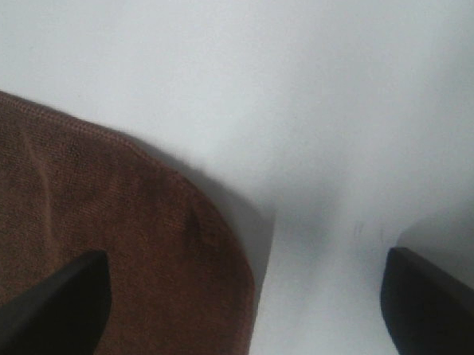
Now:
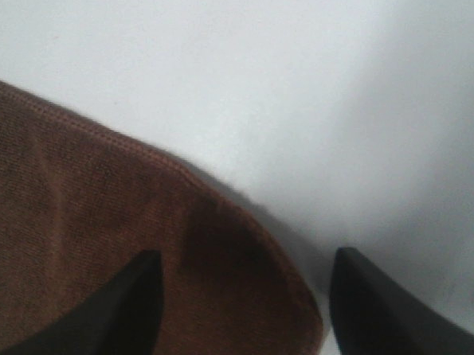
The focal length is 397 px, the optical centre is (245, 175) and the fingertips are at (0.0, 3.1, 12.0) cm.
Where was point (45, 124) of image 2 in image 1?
[29, 120]
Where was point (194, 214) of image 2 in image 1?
[146, 183]
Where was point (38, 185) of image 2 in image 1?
[32, 172]
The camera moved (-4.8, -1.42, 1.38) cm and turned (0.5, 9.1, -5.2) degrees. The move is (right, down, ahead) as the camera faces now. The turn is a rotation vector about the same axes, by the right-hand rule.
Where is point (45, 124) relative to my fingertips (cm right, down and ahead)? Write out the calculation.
In image 1: (29, 120)
Lens distortion: small
Corrected for the turn = (29, 120) rotated by (-0.5, -9.1, 5.2) degrees = (-54, 93)
Shift in x = -54 - 45 = -99 px
Pixels from centre = -54 - 245 = -299 px
Depth = (focal length * move right - pixels from centre * move ahead) / shift = (397 * (-4.8) - (-299) * 1.38) / (-99) = (-1905.6 - (-412.62)) / (-99) = -1492.98 / (-99) = 15.1 cm
Right of the camera = (x - centre x) * depth / focal length = (45 - 245) * 15.1 / 397 = -7.6 cm
Down from the camera = (y - centre y) * depth / focal length = (124 - 175) * 15.1 / 397 = -1.9 cm
Offset = (right, down, depth) - fingertips = (-7.6, -1.9, 15.1) - (0.0, 3.1, 12.0) = (-7.6, -5.0, 3.1) cm
Between the fingers? no
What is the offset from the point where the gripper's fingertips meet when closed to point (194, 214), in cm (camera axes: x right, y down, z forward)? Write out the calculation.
In image 1: (146, 183)
Lens distortion: small
Corrected for the turn = (146, 183) rotated by (-0.5, -9.1, 5.2) degrees = (75, 175)
Shift in x = 75 - 194 = -119 px
Pixels from centre = 75 - 245 = -170 px
Depth = (focal length * move right - pixels from centre * move ahead) / shift = (397 * (-4.8) - (-170) * 1.38) / (-119) = (-1905.6 - (-234.6)) / (-119) = -1671 / (-119) = 14.0 cm
Right of the camera = (x - centre x) * depth / focal length = (194 - 245) * 14.0 / 397 = -1.8 cm
Down from the camera = (y - centre y) * depth / focal length = (214 - 175) * 14.0 / 397 = 1.4 cm
Offset = (right, down, depth) - fingertips = (-1.8, 1.4, 14.0) - (0.0, 3.1, 12.0) = (-1.8, -1.7, 2.0) cm
Between the fingers? no
